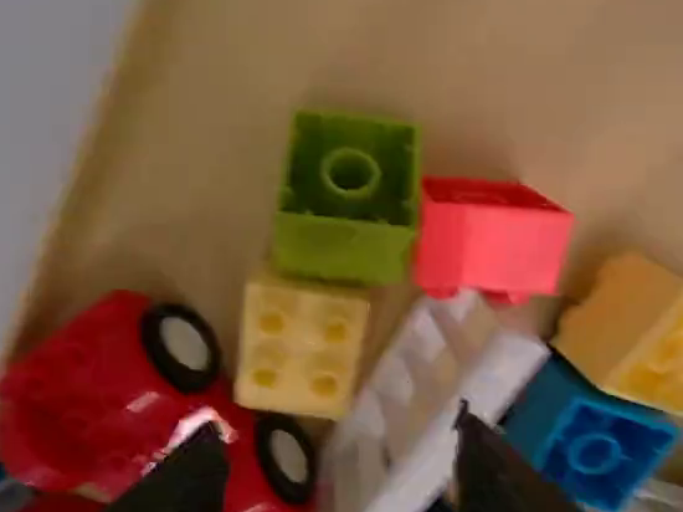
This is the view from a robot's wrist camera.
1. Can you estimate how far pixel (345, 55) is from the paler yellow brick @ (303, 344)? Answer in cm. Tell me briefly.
It's about 7.6cm.
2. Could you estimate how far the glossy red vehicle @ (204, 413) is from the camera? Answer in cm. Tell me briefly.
The glossy red vehicle @ (204, 413) sits about 13.3cm away.
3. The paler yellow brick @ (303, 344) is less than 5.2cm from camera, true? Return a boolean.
False
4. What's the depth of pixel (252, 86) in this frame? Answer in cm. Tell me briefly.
About 12.8cm from the camera.
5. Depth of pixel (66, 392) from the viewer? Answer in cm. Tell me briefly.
13.3cm or so.
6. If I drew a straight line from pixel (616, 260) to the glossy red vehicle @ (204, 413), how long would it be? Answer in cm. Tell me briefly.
Around 11.9cm, point to point.
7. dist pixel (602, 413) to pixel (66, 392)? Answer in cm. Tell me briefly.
Around 14.6cm.
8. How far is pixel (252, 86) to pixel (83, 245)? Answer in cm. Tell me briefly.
About 6.9cm.
